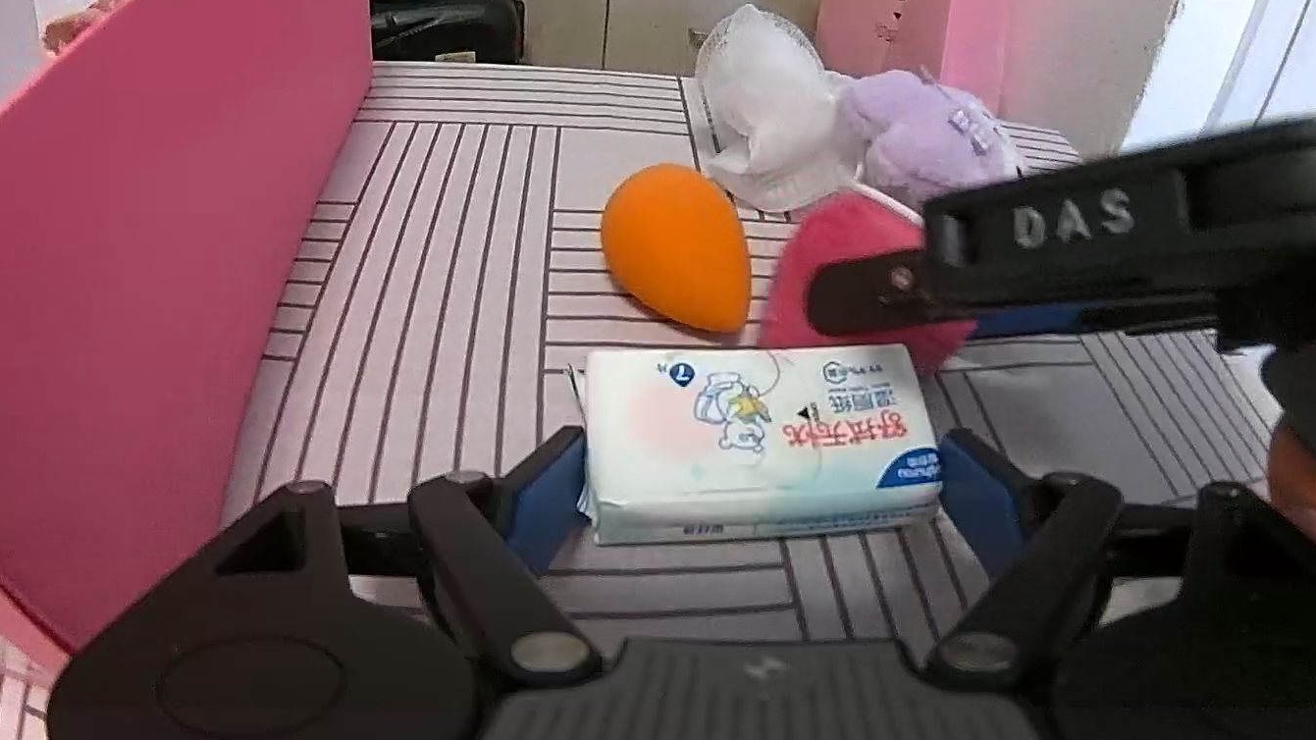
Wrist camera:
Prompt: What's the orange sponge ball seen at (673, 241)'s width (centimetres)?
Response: 4.2 cm

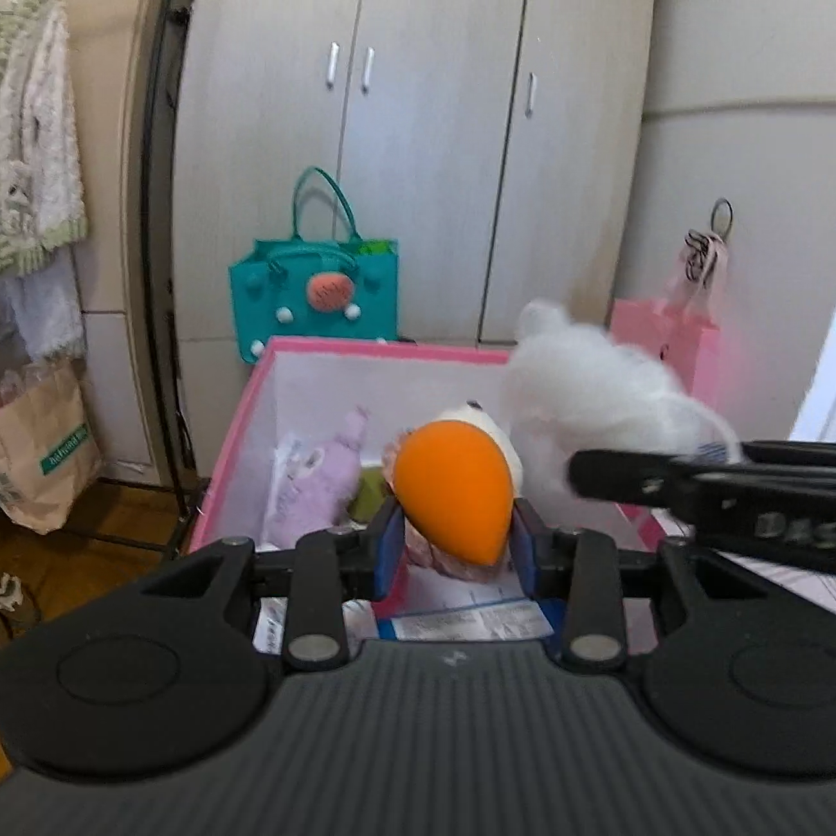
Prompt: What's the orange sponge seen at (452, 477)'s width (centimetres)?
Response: 3.8 cm

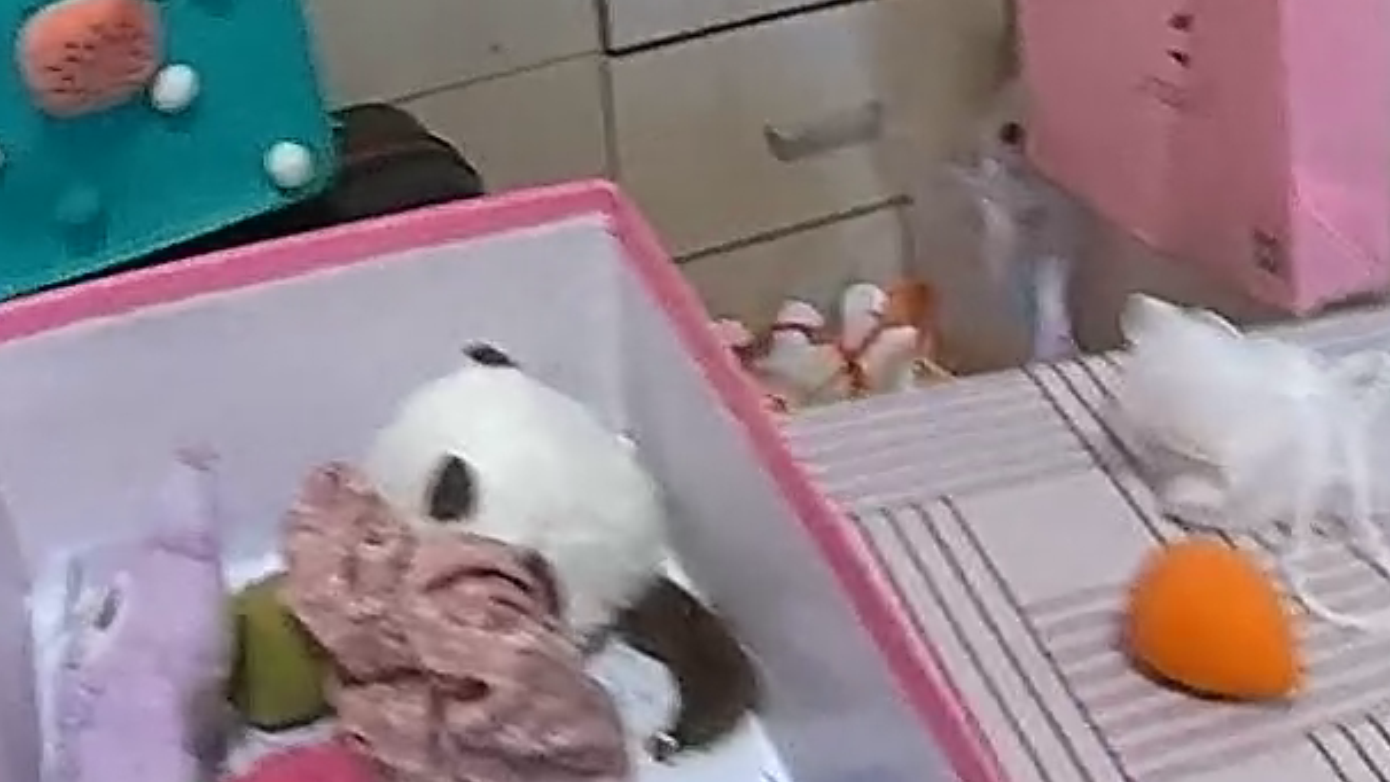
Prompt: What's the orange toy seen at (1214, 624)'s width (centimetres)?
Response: 4.6 cm

